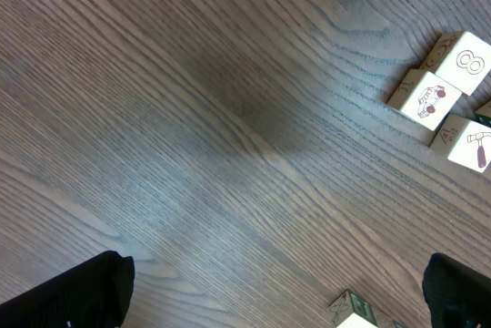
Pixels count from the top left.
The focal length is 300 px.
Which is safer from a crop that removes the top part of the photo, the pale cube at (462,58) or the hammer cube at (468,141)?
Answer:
the hammer cube
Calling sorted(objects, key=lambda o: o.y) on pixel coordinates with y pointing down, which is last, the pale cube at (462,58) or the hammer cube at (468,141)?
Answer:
the hammer cube
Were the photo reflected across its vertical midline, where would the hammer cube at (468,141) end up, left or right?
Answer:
left
